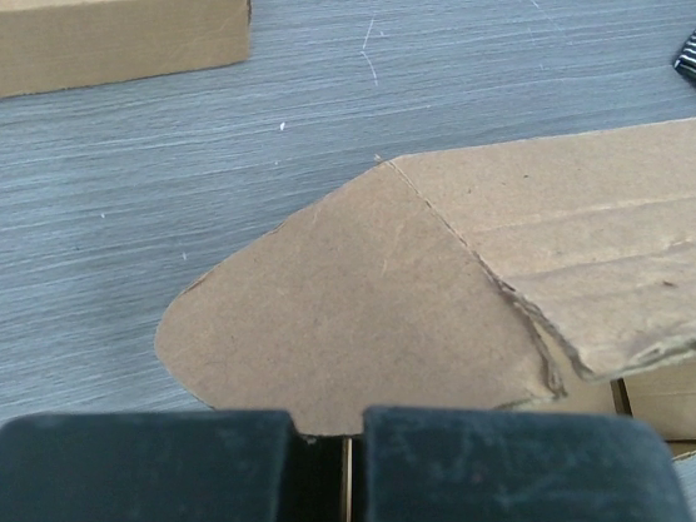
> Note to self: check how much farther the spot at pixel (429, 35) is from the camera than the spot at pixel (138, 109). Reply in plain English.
5.9 cm behind.
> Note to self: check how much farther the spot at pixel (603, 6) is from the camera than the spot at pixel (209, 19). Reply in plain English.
12.7 cm behind.
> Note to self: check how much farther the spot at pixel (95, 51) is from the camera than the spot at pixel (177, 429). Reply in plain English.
26.4 cm behind.
